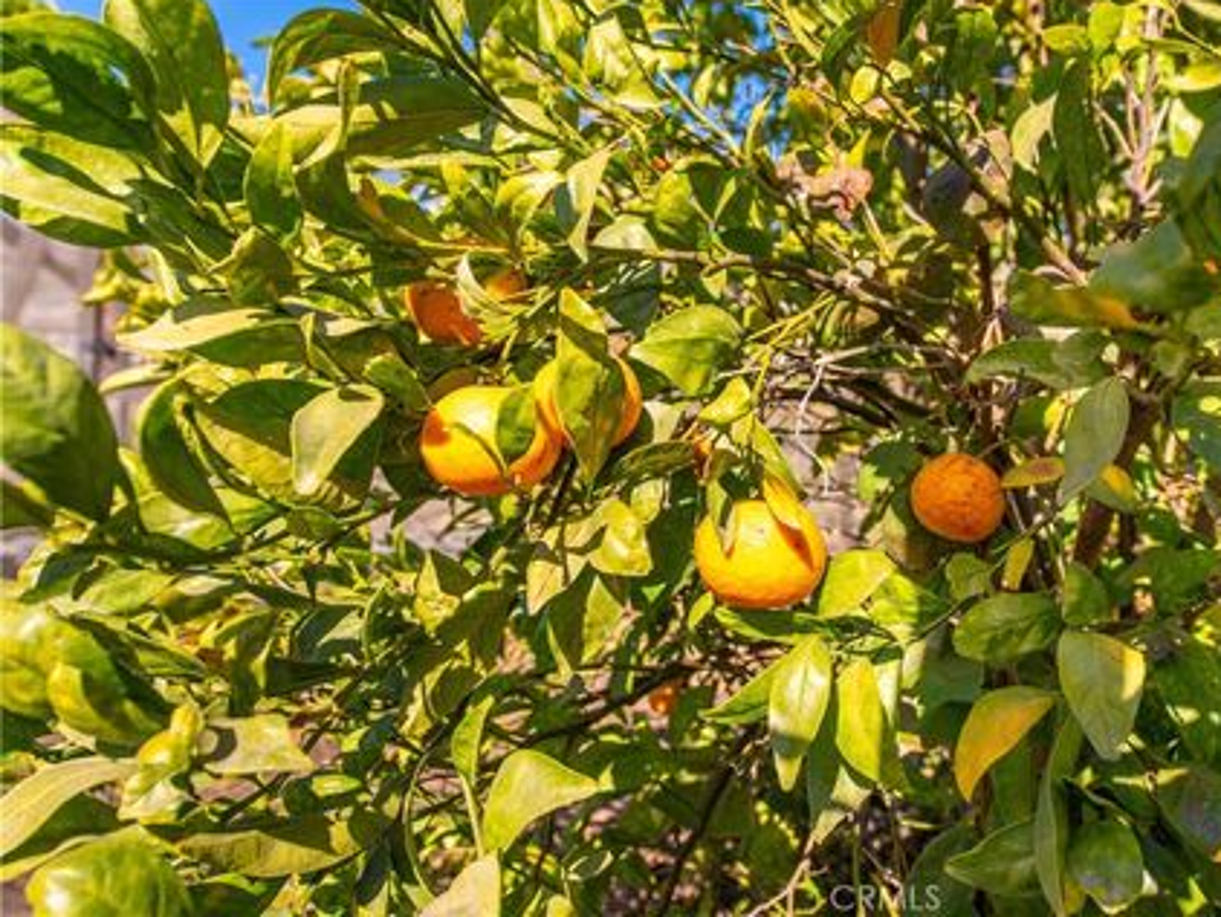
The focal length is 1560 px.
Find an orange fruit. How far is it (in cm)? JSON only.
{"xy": [478, 444], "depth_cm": 72.6}
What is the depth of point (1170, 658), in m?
0.843
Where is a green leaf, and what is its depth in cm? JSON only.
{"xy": [383, 117], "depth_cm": 73.7}
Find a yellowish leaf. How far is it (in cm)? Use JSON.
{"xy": [996, 730], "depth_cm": 77.3}
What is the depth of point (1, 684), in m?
0.631
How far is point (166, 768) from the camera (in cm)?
63.6
